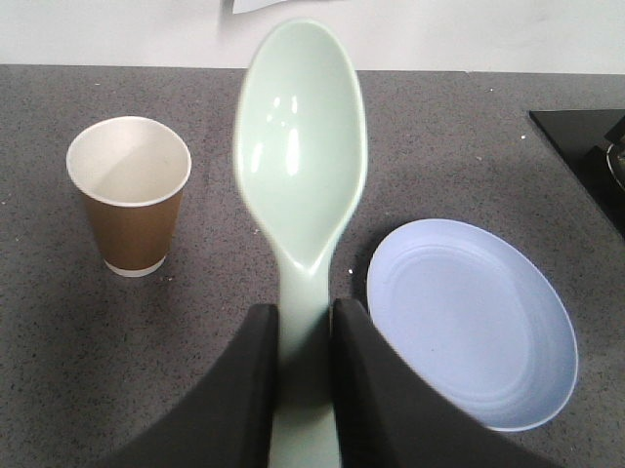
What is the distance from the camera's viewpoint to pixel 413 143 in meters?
0.659

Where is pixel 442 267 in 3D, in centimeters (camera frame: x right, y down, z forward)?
(14.9, 6.0, 52.7)

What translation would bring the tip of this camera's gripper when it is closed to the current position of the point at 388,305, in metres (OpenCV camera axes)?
(0.081, 0.061, 0.353)

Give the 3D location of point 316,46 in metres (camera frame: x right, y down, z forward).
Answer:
(0.003, -0.049, 0.143)

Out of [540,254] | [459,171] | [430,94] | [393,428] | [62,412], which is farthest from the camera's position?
[430,94]

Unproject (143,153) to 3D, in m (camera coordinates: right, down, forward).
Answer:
(-0.135, -0.049, 0.407)

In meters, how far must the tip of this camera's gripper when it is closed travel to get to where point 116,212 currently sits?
0.262

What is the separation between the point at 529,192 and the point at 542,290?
0.180 m

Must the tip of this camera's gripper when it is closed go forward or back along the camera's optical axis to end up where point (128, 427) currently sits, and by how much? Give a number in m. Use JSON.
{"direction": "forward", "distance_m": 0.248}

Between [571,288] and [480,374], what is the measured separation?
190 mm

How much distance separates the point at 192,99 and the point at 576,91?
0.662m

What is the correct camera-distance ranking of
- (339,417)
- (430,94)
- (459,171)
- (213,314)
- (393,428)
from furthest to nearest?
(430,94) > (459,171) > (213,314) > (339,417) > (393,428)

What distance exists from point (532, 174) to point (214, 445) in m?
0.705

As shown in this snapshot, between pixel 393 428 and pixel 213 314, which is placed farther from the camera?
pixel 213 314

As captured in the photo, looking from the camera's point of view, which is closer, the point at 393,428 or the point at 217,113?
the point at 393,428

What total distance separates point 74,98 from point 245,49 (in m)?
0.222

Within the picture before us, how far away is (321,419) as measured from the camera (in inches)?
4.15

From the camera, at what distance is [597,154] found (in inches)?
29.07

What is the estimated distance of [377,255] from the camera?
487mm

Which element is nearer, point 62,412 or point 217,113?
point 62,412

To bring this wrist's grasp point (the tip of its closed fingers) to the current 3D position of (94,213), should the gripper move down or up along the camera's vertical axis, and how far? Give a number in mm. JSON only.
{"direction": "up", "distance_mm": 29}

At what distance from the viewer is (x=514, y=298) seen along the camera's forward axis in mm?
528

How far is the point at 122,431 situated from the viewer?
0.366 metres

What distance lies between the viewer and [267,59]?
141mm

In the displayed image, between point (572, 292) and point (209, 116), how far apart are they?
474 mm

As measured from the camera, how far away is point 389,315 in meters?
0.467

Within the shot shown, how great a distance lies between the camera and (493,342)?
1.601 ft
